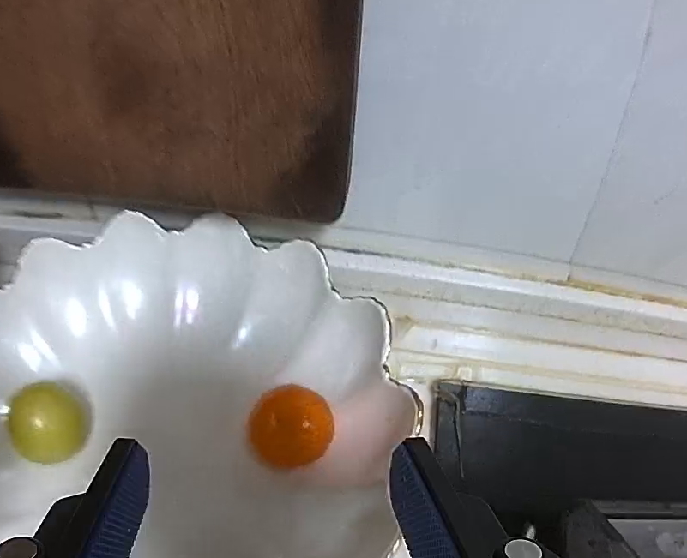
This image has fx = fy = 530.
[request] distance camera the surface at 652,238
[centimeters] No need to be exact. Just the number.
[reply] 30
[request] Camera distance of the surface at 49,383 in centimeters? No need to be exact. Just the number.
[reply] 26
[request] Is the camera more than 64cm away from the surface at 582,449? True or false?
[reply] false
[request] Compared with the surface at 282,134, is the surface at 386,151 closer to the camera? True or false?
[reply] false
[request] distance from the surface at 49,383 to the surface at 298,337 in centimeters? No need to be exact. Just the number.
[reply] 15
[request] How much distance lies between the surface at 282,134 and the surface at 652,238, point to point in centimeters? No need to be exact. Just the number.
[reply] 24
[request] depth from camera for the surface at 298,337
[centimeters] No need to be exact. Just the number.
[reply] 32
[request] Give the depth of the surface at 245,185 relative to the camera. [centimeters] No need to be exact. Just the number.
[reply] 28
